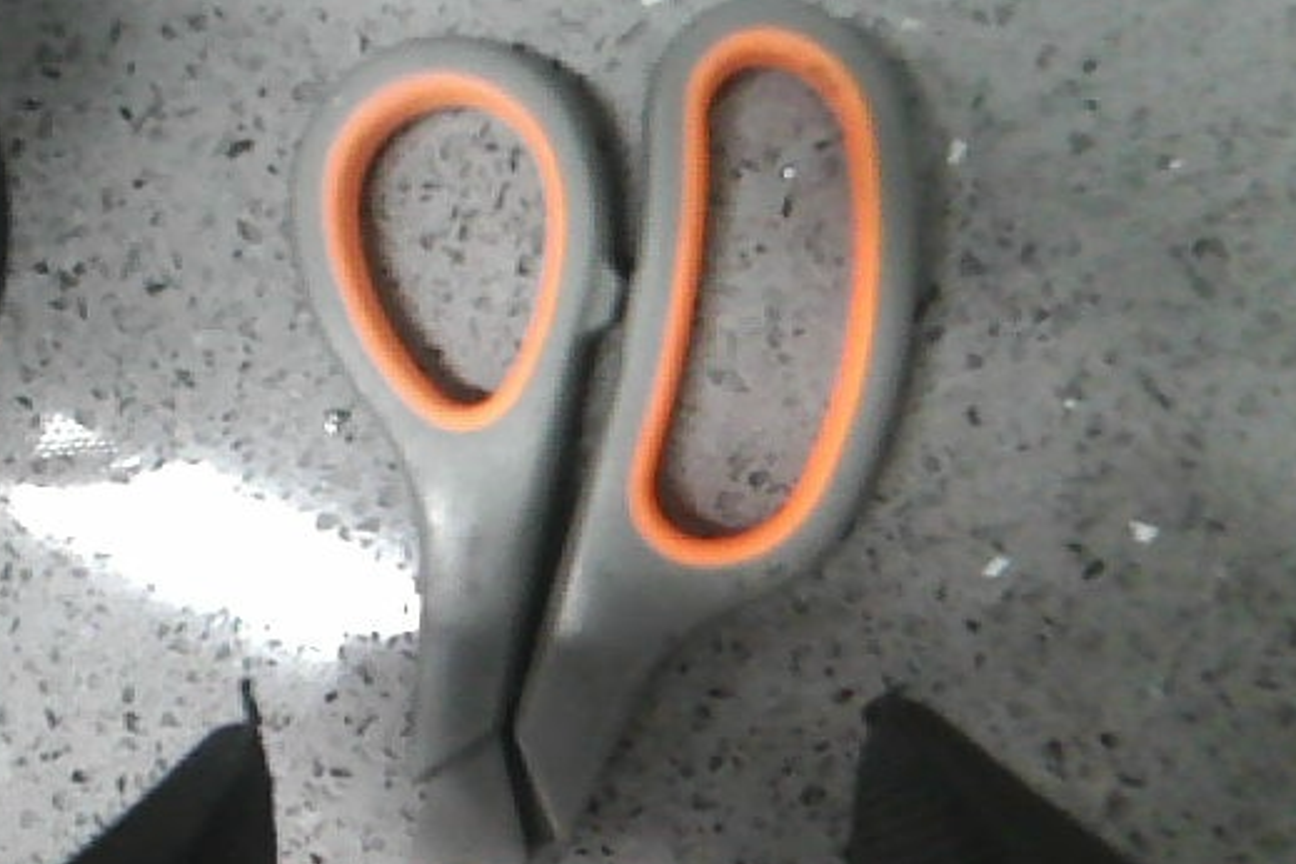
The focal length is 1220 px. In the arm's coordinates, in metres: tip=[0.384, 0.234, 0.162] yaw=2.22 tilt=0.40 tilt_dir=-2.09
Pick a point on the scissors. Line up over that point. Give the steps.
Scissors: at (543, 640)
Spot straight below the gripper: (619, 730)
Error right in the picture ≈ -0.009 m
Error up in the picture ≈ 0.012 m
Picture right, in the arm's axes = (cos(yaw), sin(yaw)) = (cos(2.22), sin(2.22)) = (-0.605, 0.797)
Picture up, in the arm's axes = (-sin(yaw), cos(yaw)) = (-0.797, -0.605)
Move = error right · picture right + error up · picture up = -0.009 · (-0.605, 0.797) + 0.012 · (-0.797, -0.605) = (-0.004, -0.014) m
Target = tip + move = (0.384, 0.234) + (-0.004, -0.014) = (0.380, 0.220) m
Distance to move = √((-0.004)² + (-0.014)²) = 0.015 m
Already lined up (within 0.02 m)? 0.015 < 0.02, so yes
